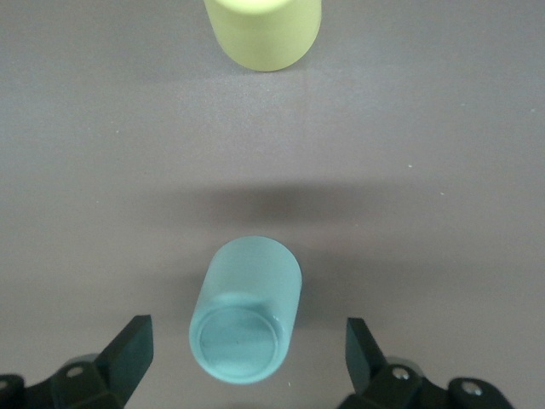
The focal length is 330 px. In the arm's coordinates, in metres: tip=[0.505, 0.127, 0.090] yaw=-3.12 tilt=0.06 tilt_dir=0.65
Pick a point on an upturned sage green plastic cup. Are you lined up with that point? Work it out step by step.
Upturned sage green plastic cup: pixel (246, 319)
Spot straight below the gripper: (255, 314)
Error right in the picture ~ -0.005 m
Error up in the picture ~ -0.004 m
Picture right, in the arm's axes = (cos(yaw), sin(yaw)) = (cos(-3.12), sin(-3.12)) = (-1.000, -0.022)
Picture up, in the arm's axes = (-sin(yaw), cos(yaw)) = (0.022, -1.000)
Move = error right * picture right + error up * picture up = -0.005 * (-1.000, -0.022) + (-0.004) * (0.022, -1.000) = (0.005, 0.004) m
Goal = tip + move = (0.505, 0.127) + (0.005, 0.004) = (0.510, 0.131) m
Length of the move = sqrt(0.005**2 + 0.004**2) = 0.006 m
Lined up (within 0.02 m)? 0.006 < 0.02, so yes
